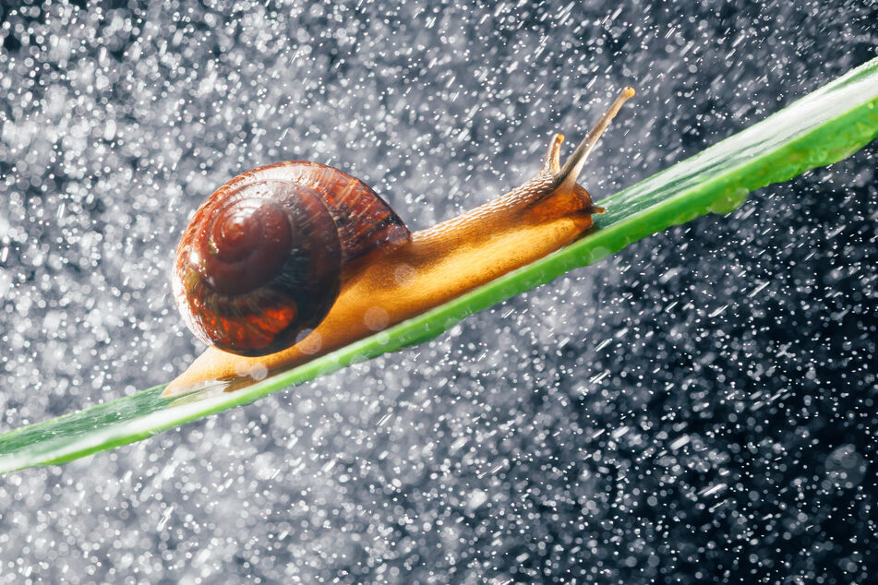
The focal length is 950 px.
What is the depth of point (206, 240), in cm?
8.4
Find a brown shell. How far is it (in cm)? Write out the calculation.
Position in the image: (275, 254)
Edges: (185, 318), (369, 187)
Apparent size = sqrt((369 - 185)^2 + (318 - 187)^2) = 226 px
Real size: about 2.0 cm
Depth = focal length * real size / apparent size = 950 * 2.0 / 226 = 8.4 cm
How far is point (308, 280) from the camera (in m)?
0.084
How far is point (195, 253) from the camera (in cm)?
8.4
